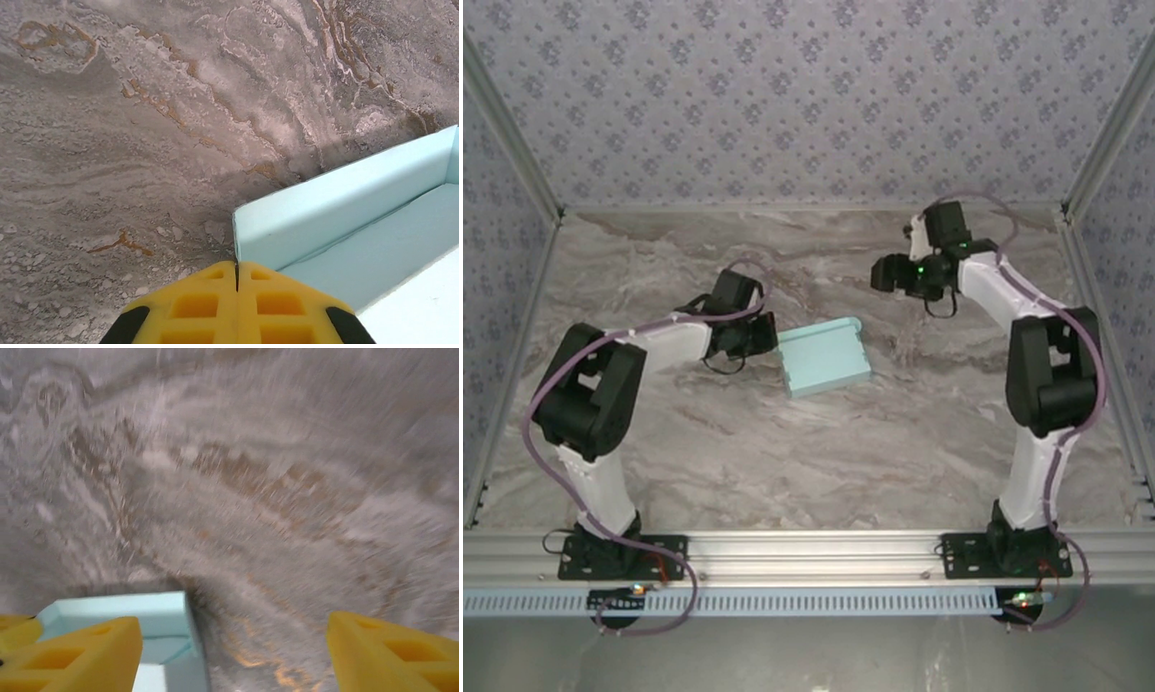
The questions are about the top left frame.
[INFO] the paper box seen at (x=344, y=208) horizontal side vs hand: right
